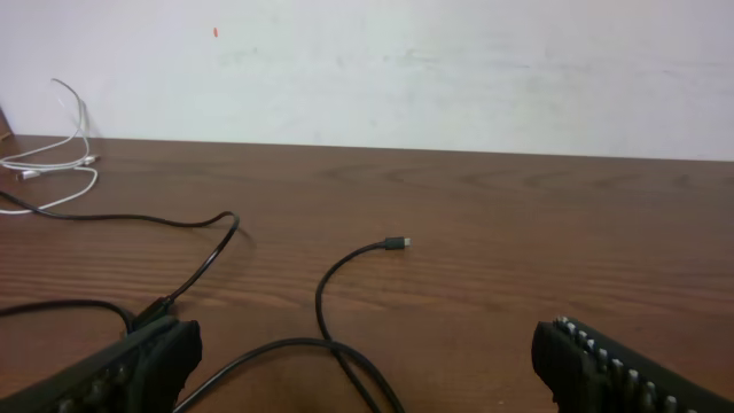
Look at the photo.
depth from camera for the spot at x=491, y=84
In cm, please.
56.7 cm
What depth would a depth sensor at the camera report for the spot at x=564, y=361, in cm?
8.0 cm
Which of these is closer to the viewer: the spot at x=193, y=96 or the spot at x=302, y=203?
the spot at x=302, y=203
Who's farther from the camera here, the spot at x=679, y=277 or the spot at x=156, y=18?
the spot at x=156, y=18
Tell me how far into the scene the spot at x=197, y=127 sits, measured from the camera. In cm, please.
59.9 cm
